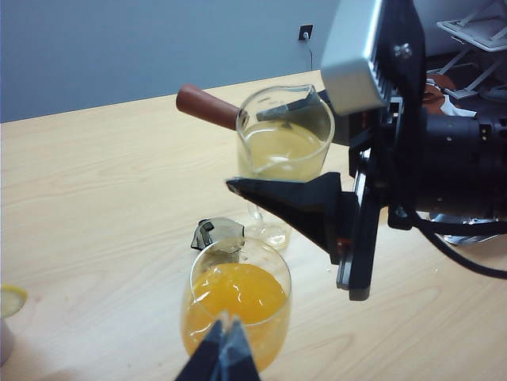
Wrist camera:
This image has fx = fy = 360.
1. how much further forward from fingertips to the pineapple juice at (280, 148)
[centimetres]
Around 13.7 centimetres forward.
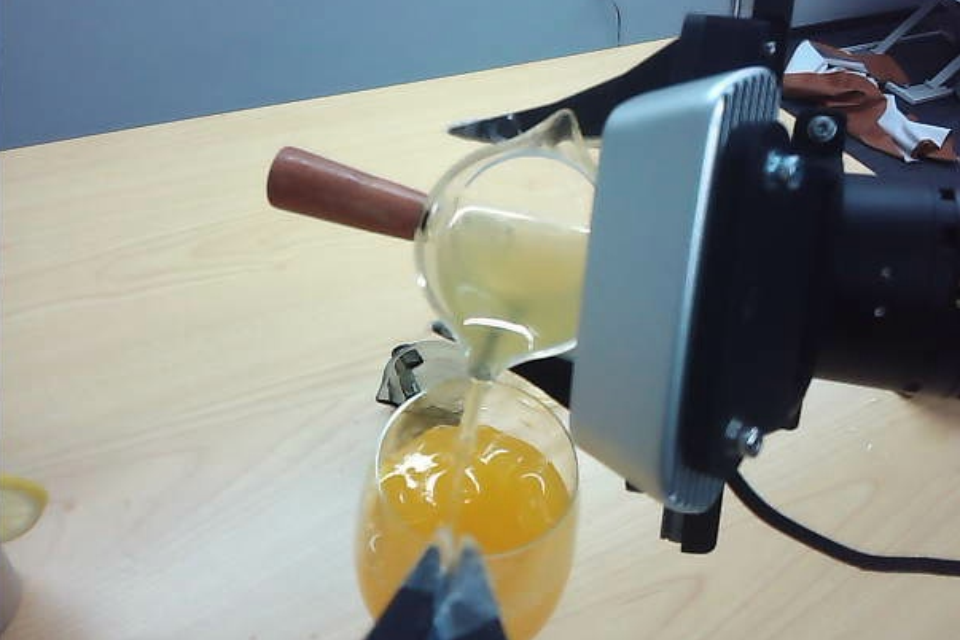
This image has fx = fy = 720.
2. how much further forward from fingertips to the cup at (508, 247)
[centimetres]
Around 11.3 centimetres forward.
